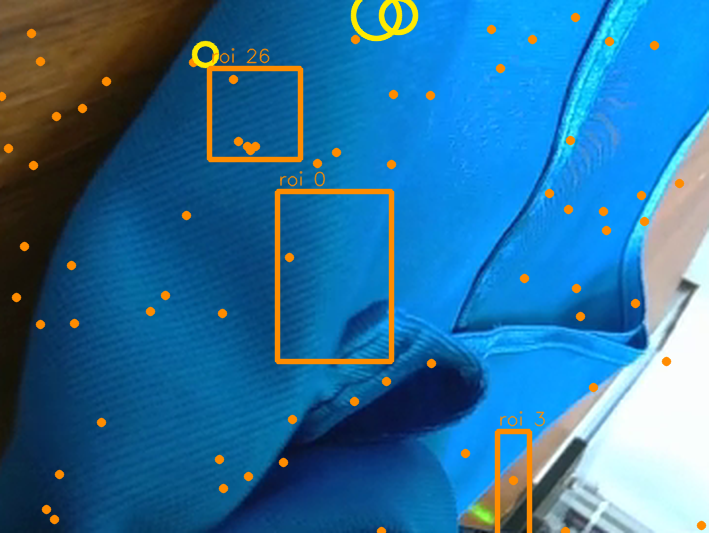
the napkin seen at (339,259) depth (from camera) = 2.8 in
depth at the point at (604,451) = 30.9 in
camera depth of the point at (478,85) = 4.5 in
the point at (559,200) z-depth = 6.8 in
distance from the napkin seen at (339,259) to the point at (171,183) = 0.6 in
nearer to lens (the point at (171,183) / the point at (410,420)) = the point at (171,183)
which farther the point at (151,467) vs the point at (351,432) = the point at (351,432)
